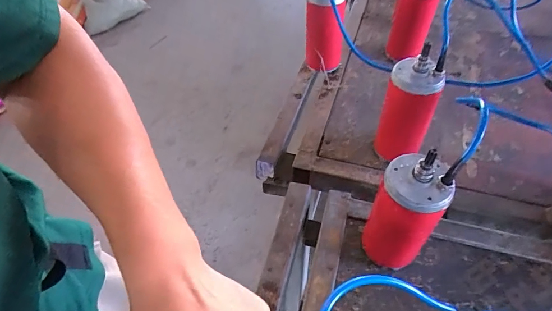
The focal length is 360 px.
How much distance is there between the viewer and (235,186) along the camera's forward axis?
5.101 ft

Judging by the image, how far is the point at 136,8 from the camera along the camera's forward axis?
7.563 feet

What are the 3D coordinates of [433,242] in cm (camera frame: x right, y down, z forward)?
(22.9, 12.6, 52.1)

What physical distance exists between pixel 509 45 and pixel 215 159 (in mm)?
1184

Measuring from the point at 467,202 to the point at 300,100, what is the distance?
0.357m

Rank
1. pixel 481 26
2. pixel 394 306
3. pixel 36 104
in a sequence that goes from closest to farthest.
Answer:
pixel 36 104 → pixel 394 306 → pixel 481 26

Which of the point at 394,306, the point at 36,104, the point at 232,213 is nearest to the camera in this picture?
the point at 36,104

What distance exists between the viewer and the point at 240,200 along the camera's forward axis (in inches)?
59.77

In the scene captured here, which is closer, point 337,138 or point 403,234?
point 403,234

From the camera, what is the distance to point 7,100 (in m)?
0.298

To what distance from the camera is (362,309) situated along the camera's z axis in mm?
470

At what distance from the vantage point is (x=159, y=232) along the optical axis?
0.256m

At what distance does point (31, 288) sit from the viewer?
28.9cm

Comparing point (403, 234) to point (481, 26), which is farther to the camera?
point (481, 26)

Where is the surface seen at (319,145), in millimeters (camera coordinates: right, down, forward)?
(80, -18, 659)

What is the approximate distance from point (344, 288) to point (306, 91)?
20.31 inches

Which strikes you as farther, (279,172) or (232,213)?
(232,213)

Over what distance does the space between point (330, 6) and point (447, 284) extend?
0.512 m

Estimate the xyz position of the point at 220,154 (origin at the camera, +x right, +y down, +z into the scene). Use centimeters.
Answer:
(-25.3, -0.6, 163.9)

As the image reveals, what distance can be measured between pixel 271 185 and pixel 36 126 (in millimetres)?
444

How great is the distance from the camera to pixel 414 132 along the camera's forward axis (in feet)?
1.898

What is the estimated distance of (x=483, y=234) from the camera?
0.527m

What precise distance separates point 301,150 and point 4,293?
47.9 cm
